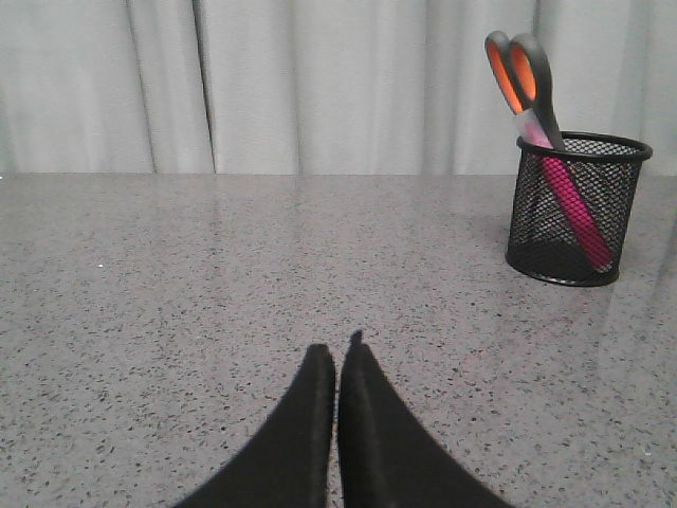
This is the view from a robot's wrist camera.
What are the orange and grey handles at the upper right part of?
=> A pair of scissors
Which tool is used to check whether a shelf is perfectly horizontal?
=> A spirit level
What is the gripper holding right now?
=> Nothing
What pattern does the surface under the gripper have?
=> Fine speckles
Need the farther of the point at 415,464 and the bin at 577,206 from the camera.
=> The bin at 577,206
